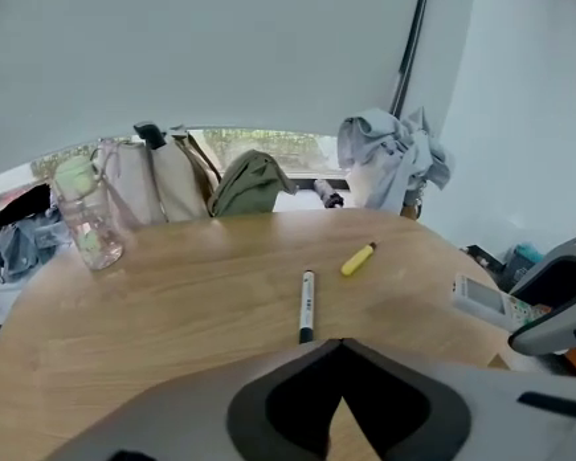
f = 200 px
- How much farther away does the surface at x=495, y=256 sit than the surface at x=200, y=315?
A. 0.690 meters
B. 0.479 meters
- A.
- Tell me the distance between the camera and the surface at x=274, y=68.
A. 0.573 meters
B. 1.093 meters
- A.
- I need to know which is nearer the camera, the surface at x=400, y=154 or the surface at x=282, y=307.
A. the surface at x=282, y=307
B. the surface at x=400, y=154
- A.
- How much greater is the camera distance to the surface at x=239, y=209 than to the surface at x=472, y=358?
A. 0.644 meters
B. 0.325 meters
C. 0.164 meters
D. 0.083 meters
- B.
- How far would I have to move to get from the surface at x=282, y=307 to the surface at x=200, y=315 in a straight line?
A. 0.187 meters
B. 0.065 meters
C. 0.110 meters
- C.
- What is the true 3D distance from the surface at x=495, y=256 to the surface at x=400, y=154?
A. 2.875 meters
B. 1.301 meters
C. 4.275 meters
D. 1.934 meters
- B.
